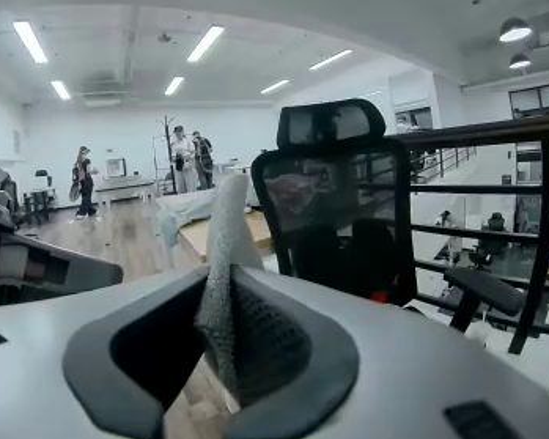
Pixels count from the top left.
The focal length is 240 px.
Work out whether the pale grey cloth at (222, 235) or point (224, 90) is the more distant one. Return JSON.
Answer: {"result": "point (224, 90)"}
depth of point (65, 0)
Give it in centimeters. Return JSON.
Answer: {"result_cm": 66}
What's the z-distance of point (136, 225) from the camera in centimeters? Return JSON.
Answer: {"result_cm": 355}
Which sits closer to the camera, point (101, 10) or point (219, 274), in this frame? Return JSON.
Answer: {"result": "point (219, 274)"}
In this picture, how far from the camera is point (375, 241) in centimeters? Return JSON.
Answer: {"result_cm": 76}
